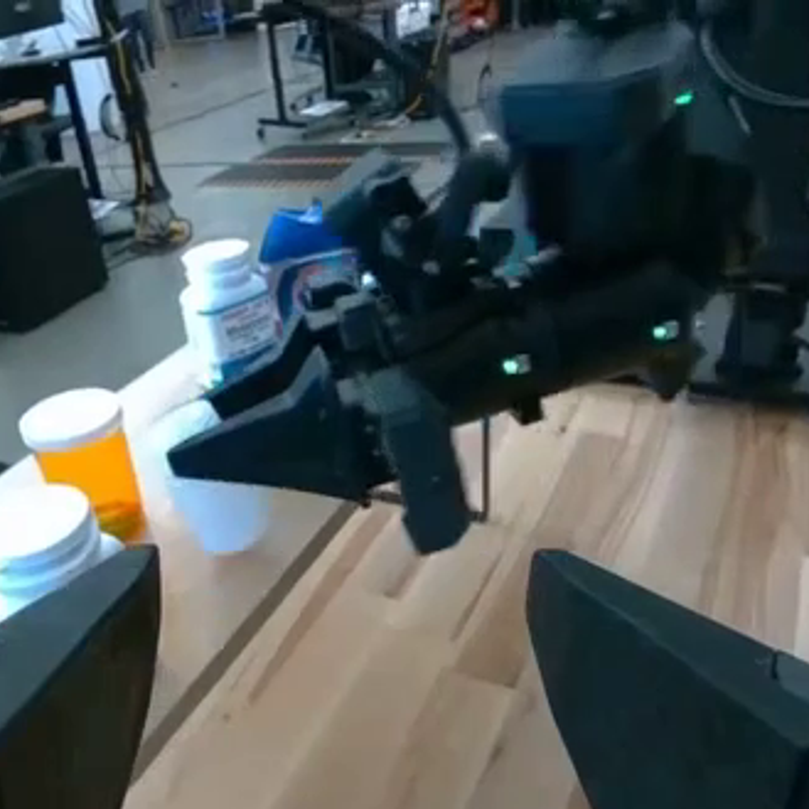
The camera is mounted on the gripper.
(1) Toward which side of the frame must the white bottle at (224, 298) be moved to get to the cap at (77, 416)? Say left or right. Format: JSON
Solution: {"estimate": "left"}
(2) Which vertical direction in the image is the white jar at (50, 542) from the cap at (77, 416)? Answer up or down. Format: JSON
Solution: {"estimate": "down"}
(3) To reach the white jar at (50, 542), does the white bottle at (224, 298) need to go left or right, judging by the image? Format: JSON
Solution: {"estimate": "left"}
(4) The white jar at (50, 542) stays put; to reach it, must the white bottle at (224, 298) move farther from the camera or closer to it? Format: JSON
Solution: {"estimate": "closer"}
